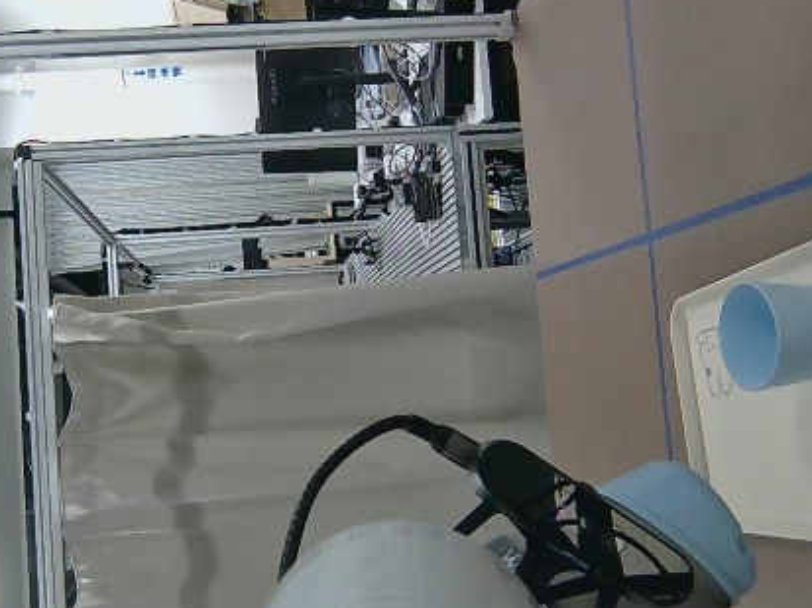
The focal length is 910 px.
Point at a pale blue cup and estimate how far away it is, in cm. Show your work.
Location: (787, 335)
Edge pixels: (801, 286), (801, 380)
Size in the image = 380 - 286 = 94 px
True size ≈ 6.5 cm
Distance from the camera = focal length × true size / size in the image = 910 × 6.5 / 94 = 62.9 cm
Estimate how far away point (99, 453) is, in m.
1.865
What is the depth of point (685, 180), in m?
0.882
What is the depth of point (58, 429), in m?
1.894
